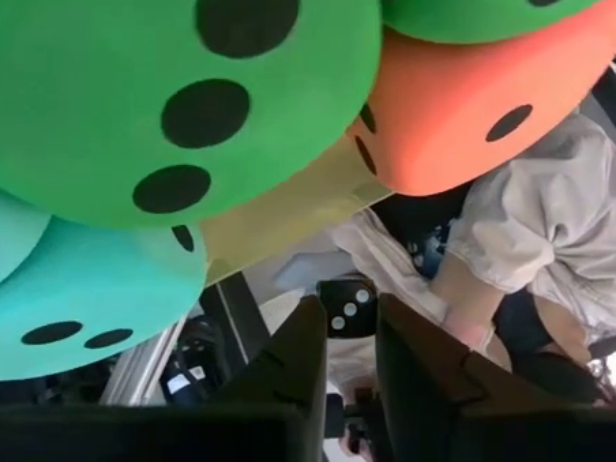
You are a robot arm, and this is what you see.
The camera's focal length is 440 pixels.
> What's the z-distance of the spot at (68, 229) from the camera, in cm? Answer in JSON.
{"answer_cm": 11.7}
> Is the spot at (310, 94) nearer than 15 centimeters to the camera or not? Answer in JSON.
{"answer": true}
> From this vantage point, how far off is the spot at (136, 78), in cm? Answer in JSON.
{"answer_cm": 7.0}
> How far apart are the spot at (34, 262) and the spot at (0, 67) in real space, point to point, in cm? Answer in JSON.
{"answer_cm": 6.6}
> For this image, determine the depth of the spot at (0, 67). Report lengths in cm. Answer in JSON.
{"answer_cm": 6.1}
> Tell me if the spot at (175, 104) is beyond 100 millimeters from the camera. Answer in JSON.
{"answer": false}
